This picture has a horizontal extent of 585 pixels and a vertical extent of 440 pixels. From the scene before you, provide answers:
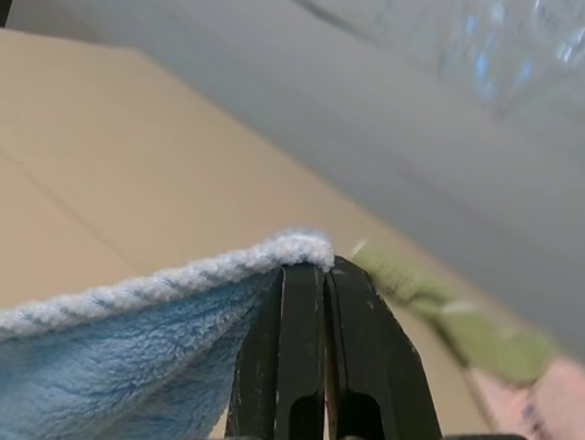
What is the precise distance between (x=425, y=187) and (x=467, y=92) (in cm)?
23.3

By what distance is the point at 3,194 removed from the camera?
46.8 centimetres

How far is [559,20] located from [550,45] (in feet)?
0.175

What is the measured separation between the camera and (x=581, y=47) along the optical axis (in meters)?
1.090

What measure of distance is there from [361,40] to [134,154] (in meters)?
0.738

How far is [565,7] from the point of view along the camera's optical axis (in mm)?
1090

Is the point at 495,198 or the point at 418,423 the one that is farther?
the point at 495,198

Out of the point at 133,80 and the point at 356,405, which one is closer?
the point at 356,405

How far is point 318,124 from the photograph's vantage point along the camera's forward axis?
50.64 inches

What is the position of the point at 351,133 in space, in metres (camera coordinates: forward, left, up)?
(1.263, -0.141, 0.212)

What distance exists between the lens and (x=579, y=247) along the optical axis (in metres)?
1.135

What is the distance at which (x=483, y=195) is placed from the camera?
3.897ft

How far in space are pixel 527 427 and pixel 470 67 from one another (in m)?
0.809

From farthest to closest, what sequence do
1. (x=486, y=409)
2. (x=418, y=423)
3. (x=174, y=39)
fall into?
1. (x=174, y=39)
2. (x=486, y=409)
3. (x=418, y=423)

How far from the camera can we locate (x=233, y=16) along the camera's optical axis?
134.3 centimetres

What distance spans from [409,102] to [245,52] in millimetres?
450

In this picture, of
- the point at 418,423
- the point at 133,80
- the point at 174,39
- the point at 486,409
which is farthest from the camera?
the point at 174,39

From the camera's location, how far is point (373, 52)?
4.030 feet

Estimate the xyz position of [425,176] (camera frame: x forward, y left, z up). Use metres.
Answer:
(1.221, -0.312, 0.104)

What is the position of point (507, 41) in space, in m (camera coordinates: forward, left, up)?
(1.132, -0.466, 0.389)

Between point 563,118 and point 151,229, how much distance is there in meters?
0.951

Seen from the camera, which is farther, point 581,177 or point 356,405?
point 581,177

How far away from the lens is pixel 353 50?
1.243 meters
